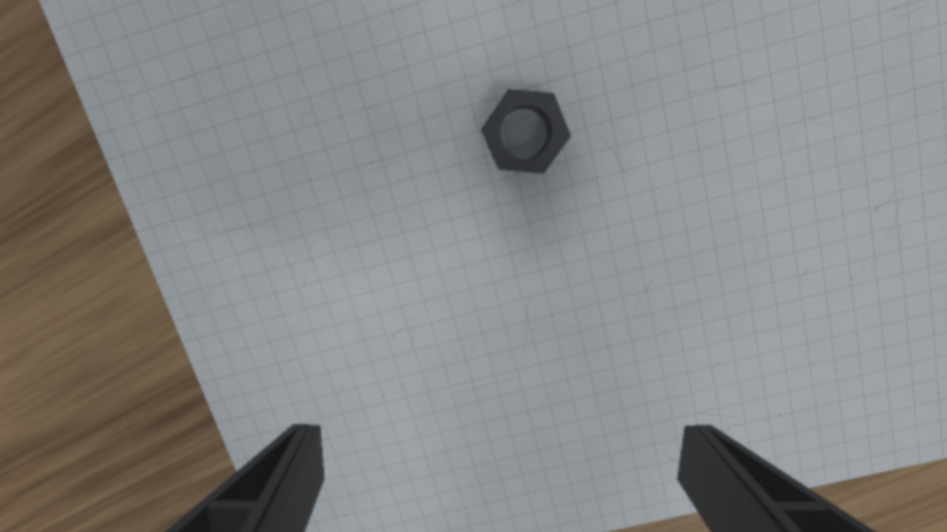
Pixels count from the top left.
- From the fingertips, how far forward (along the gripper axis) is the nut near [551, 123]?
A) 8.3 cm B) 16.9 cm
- A
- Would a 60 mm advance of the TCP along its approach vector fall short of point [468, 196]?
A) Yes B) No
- A
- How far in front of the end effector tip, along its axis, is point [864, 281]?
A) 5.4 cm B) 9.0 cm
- B
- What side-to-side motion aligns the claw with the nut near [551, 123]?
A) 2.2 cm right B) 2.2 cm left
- A
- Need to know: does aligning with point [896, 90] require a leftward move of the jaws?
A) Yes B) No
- B
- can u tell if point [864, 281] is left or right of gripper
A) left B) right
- B
